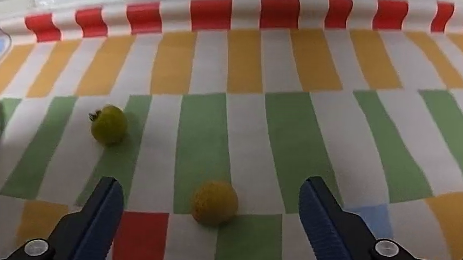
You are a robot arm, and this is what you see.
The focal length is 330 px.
[INFO] breadth of the small orange fruit: 1.1 inches
